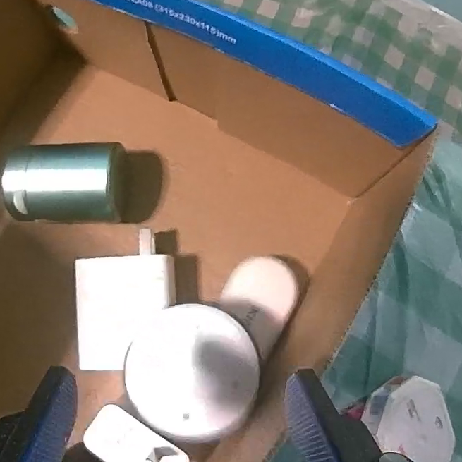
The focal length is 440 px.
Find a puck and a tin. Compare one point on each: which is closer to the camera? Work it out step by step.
Puck: at (195, 380), depth ~ 18.0 cm
Tin: at (64, 183), depth ~ 21.0 cm
Depths: 18.0 < 21.0
Closer: puck
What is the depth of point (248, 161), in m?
0.242
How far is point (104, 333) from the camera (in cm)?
21.3
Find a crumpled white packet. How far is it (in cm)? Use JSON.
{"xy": [406, 422], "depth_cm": 19.4}
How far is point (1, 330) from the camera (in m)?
0.248
